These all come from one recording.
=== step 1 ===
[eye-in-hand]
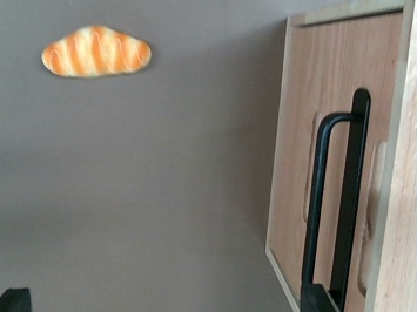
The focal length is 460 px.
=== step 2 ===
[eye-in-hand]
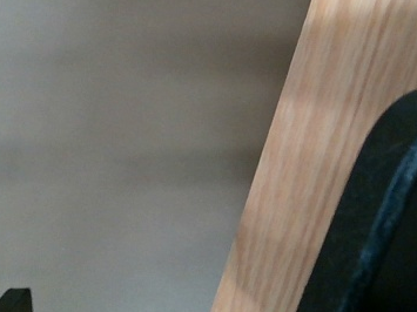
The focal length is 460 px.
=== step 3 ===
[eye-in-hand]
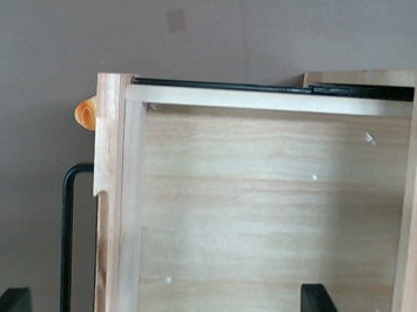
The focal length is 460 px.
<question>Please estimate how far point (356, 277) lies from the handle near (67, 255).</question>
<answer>Around 11.3 inches.</answer>
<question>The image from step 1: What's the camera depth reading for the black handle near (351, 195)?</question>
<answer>It's about 15.2 inches away.</answer>
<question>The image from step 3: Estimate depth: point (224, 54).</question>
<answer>Around 24.9 inches.</answer>
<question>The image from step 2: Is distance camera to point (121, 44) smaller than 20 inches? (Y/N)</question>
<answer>Y</answer>
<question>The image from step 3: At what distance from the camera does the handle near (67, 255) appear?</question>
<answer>Close to 15.9 inches.</answer>
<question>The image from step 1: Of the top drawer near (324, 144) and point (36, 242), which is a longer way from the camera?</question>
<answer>It would be point (36, 242).</answer>
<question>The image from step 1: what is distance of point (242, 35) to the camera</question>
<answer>Its depth is about 23.8 inches.</answer>
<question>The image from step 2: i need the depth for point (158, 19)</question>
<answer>That's 12.8 inches.</answer>
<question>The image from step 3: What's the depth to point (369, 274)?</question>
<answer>It's roughly 18.8 inches from the lens.</answer>
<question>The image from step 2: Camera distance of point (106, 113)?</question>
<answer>That's 13.4 inches.</answer>
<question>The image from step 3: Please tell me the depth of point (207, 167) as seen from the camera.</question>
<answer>The camera is 17.6 inches from point (207, 167).</answer>
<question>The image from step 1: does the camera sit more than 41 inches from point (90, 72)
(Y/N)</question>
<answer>N</answer>
